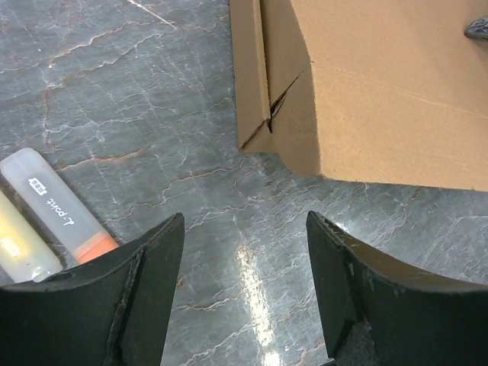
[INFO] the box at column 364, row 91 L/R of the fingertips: right
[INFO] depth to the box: 16.7 cm
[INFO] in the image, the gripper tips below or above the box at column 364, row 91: below
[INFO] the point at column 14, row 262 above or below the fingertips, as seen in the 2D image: below
